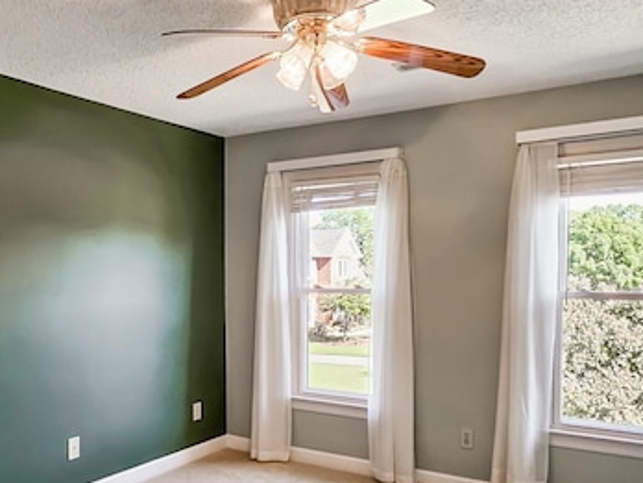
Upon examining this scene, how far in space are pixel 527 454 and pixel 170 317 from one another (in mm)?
2459

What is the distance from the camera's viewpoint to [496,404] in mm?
3689

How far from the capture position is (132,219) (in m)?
3.94

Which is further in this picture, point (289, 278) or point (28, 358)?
point (289, 278)

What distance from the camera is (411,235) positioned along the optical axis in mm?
4022

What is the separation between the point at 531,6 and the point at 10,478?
3.38m

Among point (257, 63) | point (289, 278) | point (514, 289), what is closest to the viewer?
point (257, 63)

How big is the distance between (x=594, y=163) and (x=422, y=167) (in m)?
0.99

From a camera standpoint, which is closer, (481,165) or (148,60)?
(148,60)

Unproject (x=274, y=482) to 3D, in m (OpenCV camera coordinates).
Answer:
(-0.32, 1.59, 3.86)

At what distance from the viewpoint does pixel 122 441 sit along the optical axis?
374 centimetres

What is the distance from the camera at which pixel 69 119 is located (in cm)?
355

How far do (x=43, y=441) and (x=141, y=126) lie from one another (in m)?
2.09

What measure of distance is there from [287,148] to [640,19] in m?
2.38

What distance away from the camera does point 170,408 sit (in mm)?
4133

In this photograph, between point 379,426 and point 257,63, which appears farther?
point 379,426

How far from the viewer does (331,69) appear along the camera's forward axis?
7.42ft

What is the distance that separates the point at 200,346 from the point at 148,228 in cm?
100

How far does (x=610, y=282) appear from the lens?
140 inches

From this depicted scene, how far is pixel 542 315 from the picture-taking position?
3.54 meters

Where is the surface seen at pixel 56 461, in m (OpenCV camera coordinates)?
(-1.55, 1.28, 3.30)

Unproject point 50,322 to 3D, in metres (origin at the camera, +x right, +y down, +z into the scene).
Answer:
(-1.57, 0.47, 3.34)

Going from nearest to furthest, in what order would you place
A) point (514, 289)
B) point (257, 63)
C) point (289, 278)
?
point (257, 63)
point (514, 289)
point (289, 278)
